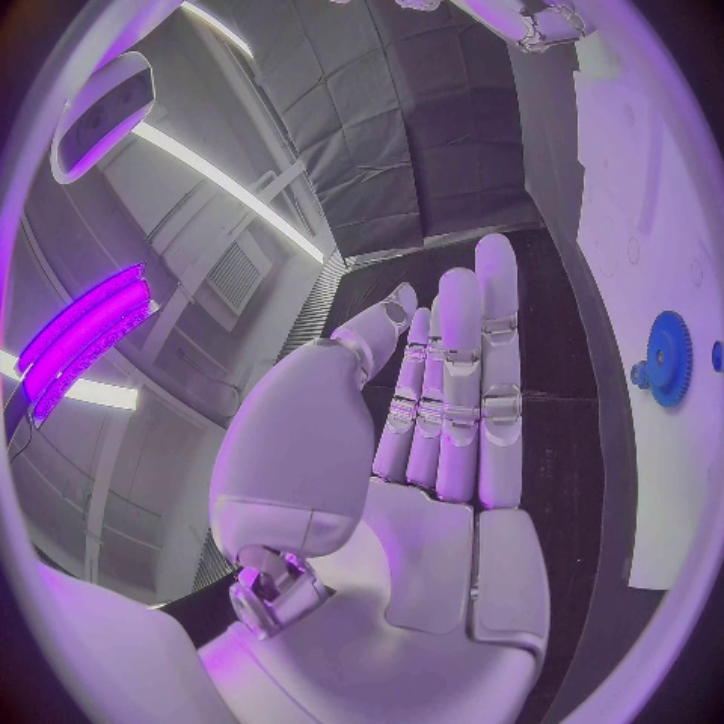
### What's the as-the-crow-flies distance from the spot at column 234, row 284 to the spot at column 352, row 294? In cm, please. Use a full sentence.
The spot at column 234, row 284 and the spot at column 352, row 294 sit about 107.7 centimeters from each other.

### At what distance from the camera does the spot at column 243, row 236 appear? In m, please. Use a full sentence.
The distance from the camera to the spot at column 243, row 236 is 1.473 meters.

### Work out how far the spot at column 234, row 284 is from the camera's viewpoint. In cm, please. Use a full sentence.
From the lens, the spot at column 234, row 284 is about 145.4 centimeters away.

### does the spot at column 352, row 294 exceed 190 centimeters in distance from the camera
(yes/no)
no

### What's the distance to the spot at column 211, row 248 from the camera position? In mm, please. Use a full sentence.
Along the camera's viewing axis, the spot at column 211, row 248 is 1289 millimeters out.

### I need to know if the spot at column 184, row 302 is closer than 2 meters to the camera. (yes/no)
yes

